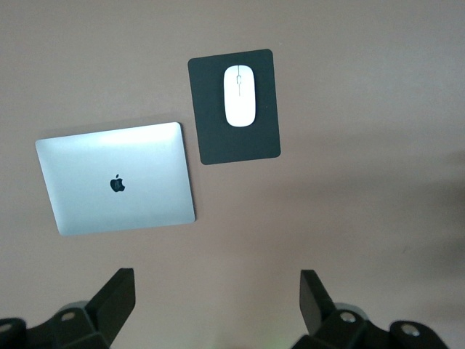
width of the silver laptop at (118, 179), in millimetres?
211 millimetres
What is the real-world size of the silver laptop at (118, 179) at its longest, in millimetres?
307 millimetres
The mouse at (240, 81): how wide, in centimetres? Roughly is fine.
6 centimetres
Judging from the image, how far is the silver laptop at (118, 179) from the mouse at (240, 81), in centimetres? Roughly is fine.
32 centimetres
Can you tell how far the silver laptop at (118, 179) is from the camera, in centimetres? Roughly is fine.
59 centimetres
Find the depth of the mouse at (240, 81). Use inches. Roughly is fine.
21 inches
